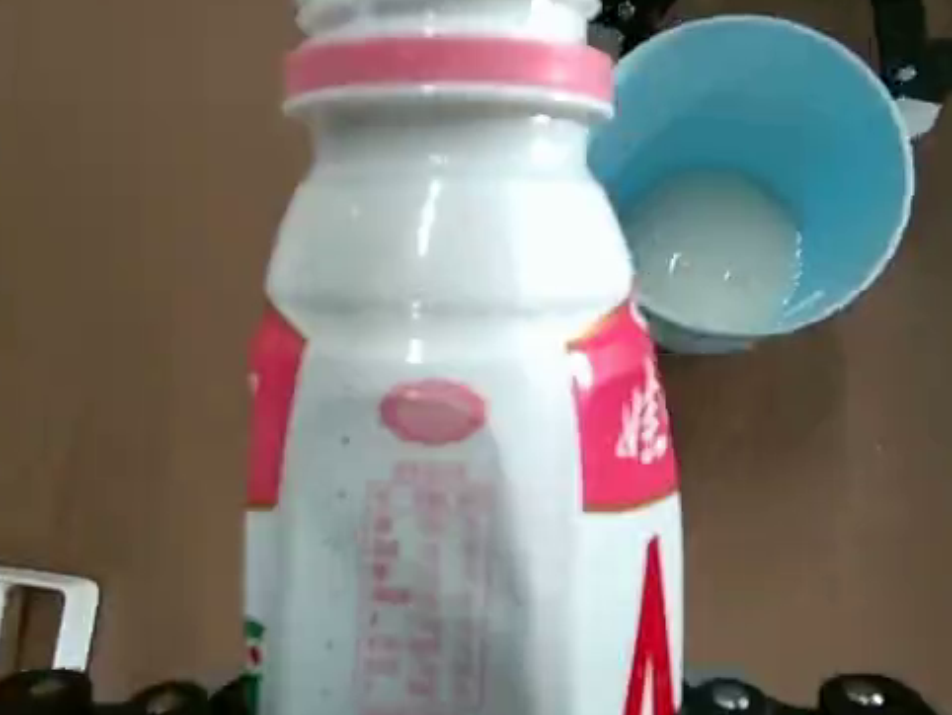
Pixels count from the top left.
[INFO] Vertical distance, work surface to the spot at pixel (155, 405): 0.0 cm
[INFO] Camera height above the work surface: 25.1 cm
